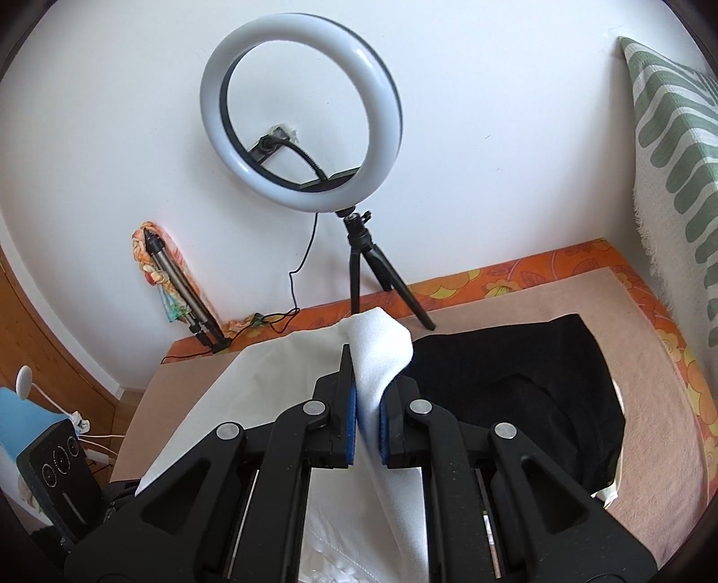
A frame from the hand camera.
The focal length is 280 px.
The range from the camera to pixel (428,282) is 19.9 inches.
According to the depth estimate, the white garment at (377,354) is 4.0 inches from the camera.
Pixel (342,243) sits 18.6 inches from the camera.
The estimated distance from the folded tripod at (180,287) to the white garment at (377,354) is 21.8 inches.
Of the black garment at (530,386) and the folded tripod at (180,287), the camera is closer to the black garment.
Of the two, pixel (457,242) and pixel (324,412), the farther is pixel (457,242).
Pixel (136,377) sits 38.3 inches from the camera.
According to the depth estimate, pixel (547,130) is 12.1 inches from the camera.
